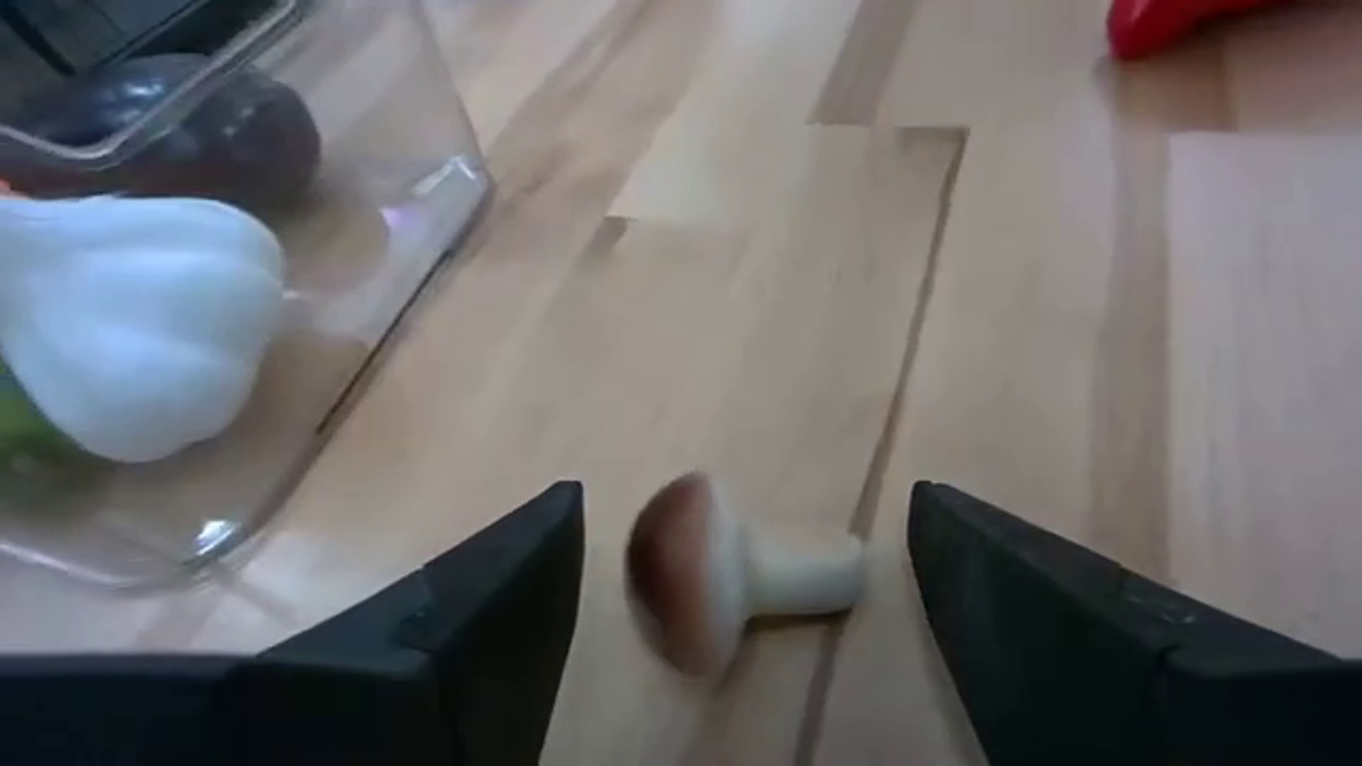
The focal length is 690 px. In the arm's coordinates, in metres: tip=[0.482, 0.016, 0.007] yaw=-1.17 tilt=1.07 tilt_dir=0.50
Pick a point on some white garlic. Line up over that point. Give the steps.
White garlic: at (128, 320)
Going straight down, the gripper lands at: (753, 519)
Gap right in the picture ≈ -0.125 m
Gap up in the picture ≈ 0.046 m
Picture right, in the arm's axes = (cos(yaw), sin(yaw)) = (cos(-1.17), sin(-1.17)) = (0.390, -0.921)
Picture up, in the arm's axes = (-sin(yaw), cos(yaw)) = (0.921, 0.390)
Move = gap right × picture right + gap up × picture up = -0.125 × (0.390, -0.921) + 0.046 × (0.921, 0.390) = (-0.006, 0.133) m
New position = tip + move = (0.482, 0.016) + (-0.006, 0.133) = (0.476, 0.149) m
Distance to move = √((-0.006)² + 0.133²) = 0.133 m
Already lined up (within 0.02 m)? 0.133 ≥ 0.02, so no
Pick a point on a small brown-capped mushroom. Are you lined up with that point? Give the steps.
Small brown-capped mushroom: at (733, 586)
Going straight down, the gripper lands at: (753, 519)
Gap right in the picture ≈ -0.002 m
Gap up in the picture ≈ -0.018 m
Picture right, in the arm's axes = (cos(yaw), sin(yaw)) = (cos(-1.17), sin(-1.17)) = (0.390, -0.921)
Picture up, in the arm's axes = (-sin(yaw), cos(yaw)) = (0.921, 0.390)
Move = gap right × picture right + gap up × picture up = -0.002 × (0.390, -0.921) + (-0.018) × (0.921, 0.390) = (-0.017, -0.005) m
New position = tip + move = (0.482, 0.016) + (-0.017, -0.005) = (0.465, 0.011) m
Distance to move = √((-0.017)² + (-0.005)²) = 0.018 m
Lined up (within 0.02 m)? 0.018 < 0.02, so yes
